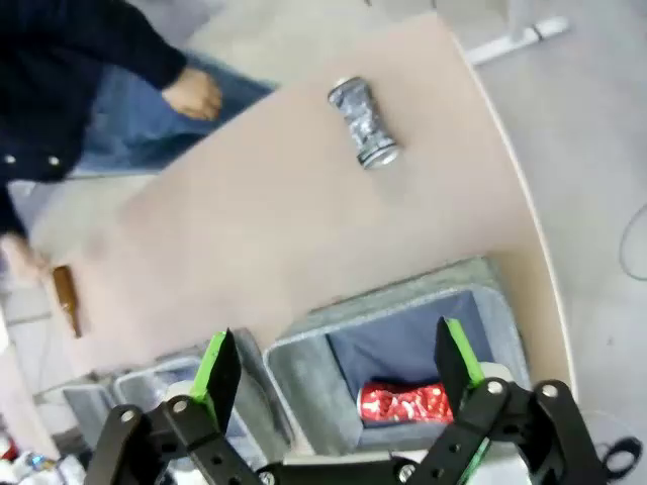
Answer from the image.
closer one (the dark can located at 364,123, the basket located at 394,308): The basket.
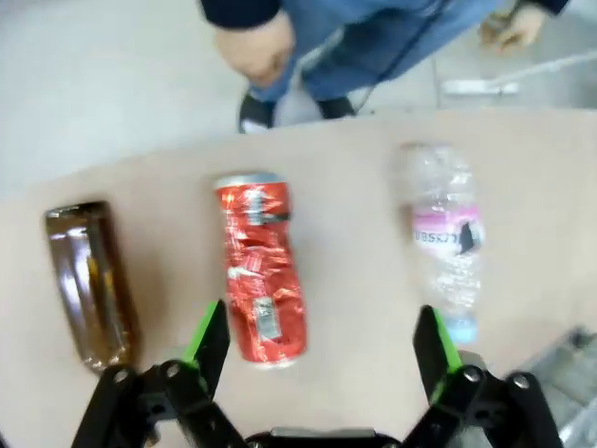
closer one (pixel 229,417, the red can located at 260,281): The red can located at 260,281.
